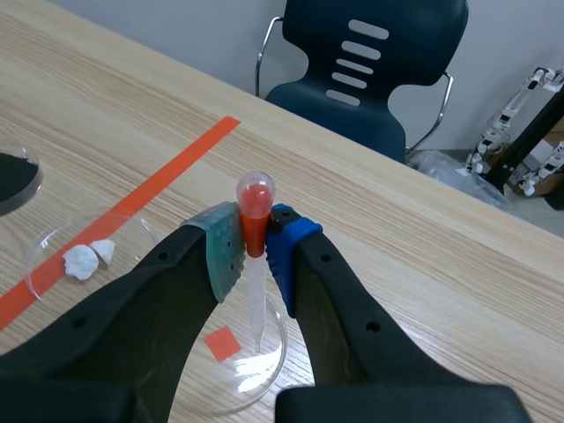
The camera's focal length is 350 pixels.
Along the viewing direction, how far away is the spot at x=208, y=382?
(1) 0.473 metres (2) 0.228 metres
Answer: (2)
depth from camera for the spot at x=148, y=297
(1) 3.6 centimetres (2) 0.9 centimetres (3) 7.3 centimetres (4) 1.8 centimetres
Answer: (3)
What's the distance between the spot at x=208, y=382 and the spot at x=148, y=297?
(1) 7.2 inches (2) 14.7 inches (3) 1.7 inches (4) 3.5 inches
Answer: (1)
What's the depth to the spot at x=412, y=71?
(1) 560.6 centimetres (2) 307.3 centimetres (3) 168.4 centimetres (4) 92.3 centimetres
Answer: (4)
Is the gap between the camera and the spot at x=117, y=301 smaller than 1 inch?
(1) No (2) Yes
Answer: (1)
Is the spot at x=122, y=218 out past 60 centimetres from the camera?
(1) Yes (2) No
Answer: (2)
